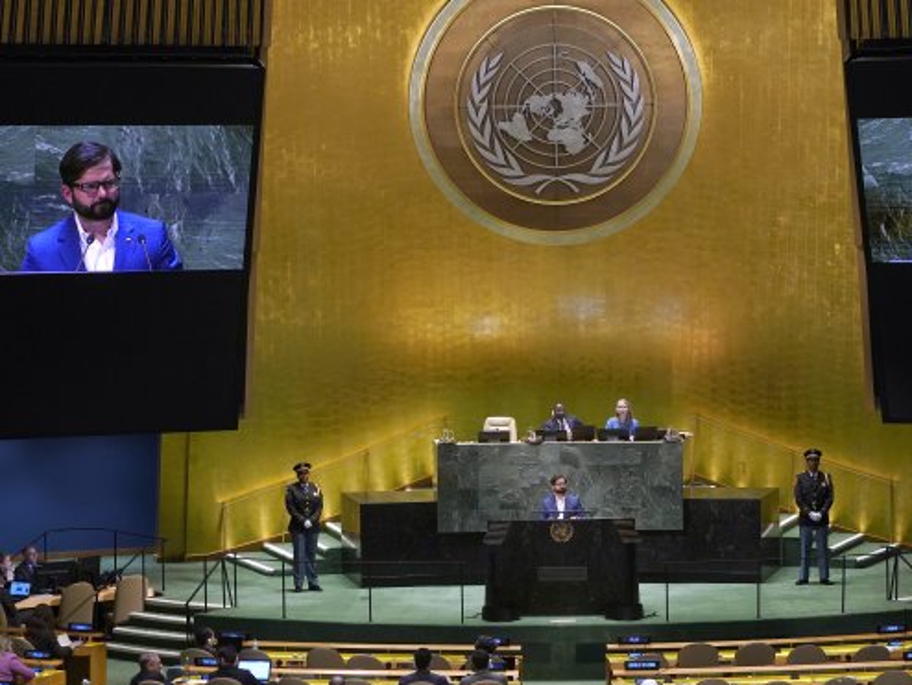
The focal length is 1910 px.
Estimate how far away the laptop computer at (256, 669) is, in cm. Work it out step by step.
Edges: (238, 667), (271, 667)
Actual span ≈ 29.8 cm
Span in the image = 271 − 238 = 33 px
Distance = focal length × actual span ÷ span in the image = 1910 × 29.8 ÷ 33 = 1724.8 cm
